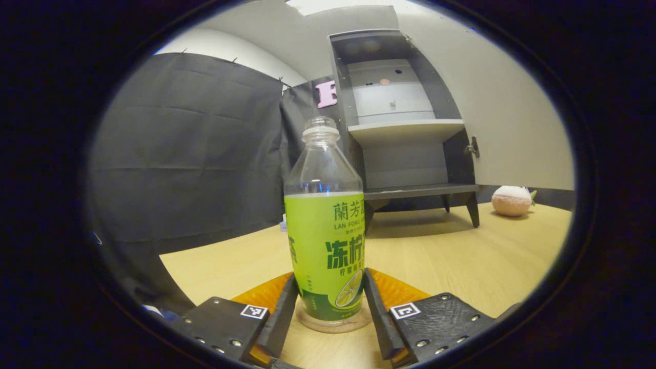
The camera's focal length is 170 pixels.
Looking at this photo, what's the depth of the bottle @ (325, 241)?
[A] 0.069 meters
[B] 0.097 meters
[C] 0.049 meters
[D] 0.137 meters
[B] 0.097 meters
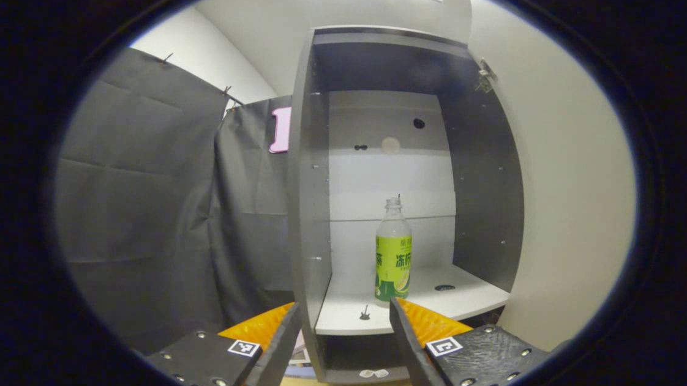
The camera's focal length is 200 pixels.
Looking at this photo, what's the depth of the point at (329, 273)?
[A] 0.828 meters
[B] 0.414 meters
[B] 0.414 meters
